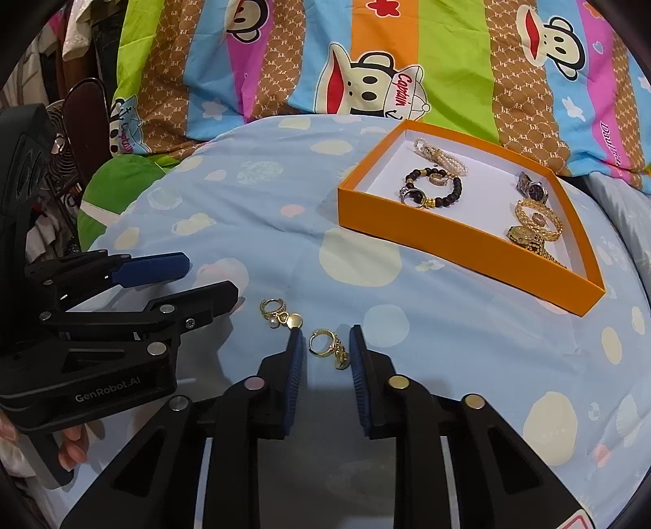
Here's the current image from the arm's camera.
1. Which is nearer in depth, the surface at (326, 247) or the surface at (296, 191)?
surface at (326, 247)
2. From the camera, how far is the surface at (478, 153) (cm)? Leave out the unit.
24.7
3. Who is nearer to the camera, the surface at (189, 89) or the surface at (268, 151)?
surface at (268, 151)
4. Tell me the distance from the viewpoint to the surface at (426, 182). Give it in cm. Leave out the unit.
21.8
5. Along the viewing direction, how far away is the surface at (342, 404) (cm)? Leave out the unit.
10.5
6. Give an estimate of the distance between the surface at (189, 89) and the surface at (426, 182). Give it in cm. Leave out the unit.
54.9
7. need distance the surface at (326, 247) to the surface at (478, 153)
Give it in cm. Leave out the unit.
24.5
